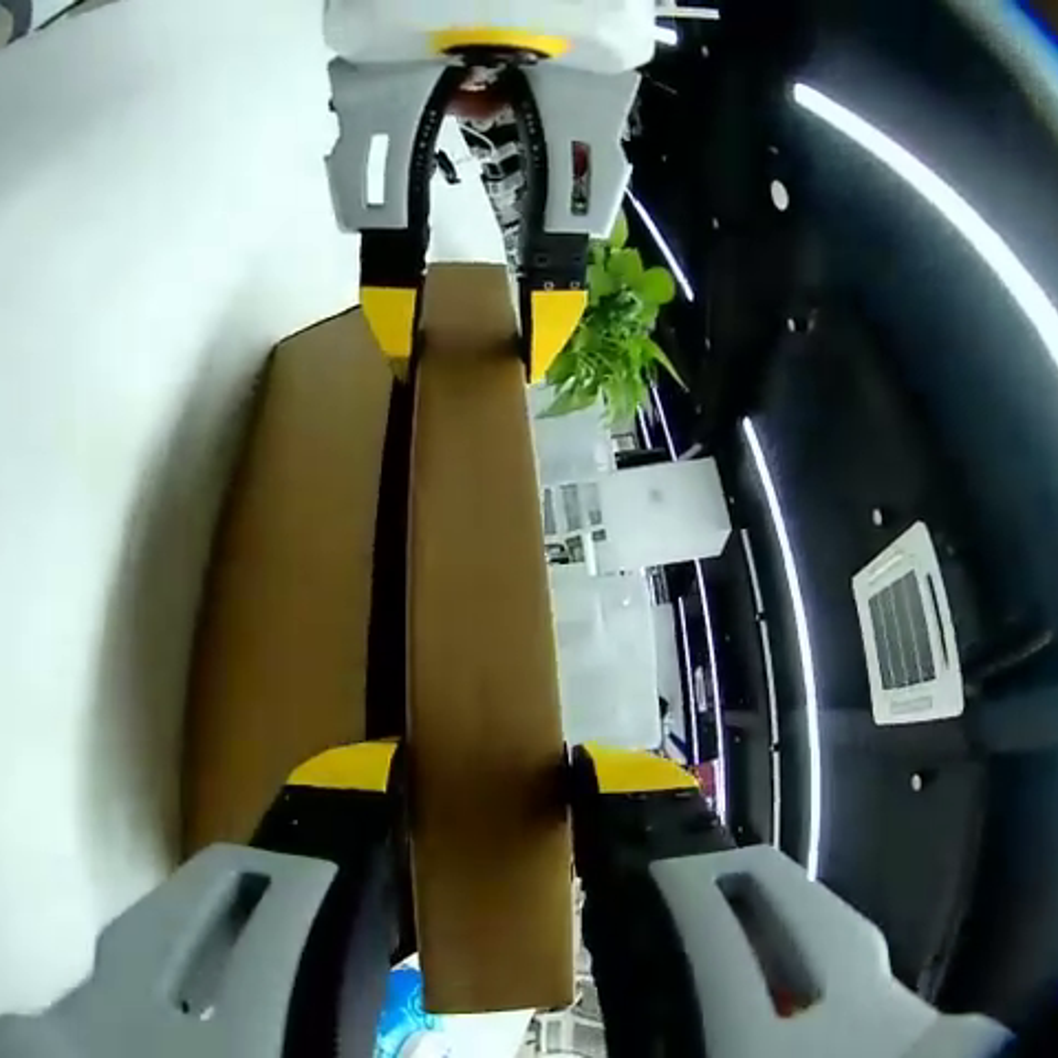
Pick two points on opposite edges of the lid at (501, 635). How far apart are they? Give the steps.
Actual size ≈ 3.9 cm
Edge pixels: (409, 639), (554, 633)
Size in pixels = √((554 - 409)² + (639 - 633)²) = 145 px
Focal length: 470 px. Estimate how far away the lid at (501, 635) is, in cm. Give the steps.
Depth = focal length · actual size / size in pixels = 470 · 3.9 / 145 = 12.6 cm
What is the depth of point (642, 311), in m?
0.617
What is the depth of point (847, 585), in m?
2.563
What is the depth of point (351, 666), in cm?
14.0
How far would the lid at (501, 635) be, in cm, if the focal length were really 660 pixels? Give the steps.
Depth = focal length · actual size / size in pixels = 660 · 3.9 / 145 = 17.8 cm
